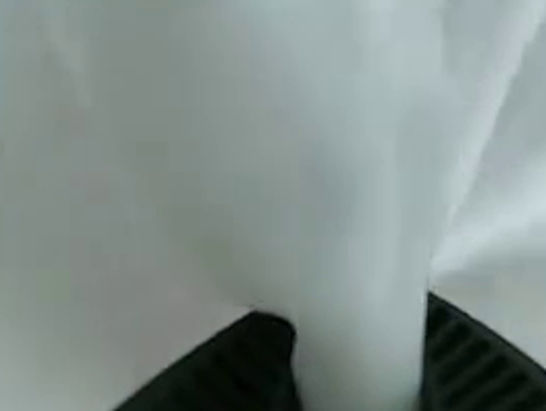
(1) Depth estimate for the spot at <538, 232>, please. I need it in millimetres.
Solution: 153 mm
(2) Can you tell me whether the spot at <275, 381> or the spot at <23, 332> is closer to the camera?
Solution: The spot at <275, 381>
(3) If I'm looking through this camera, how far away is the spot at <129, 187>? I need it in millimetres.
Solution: 155 mm
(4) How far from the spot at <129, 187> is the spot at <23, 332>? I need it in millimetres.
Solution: 33 mm
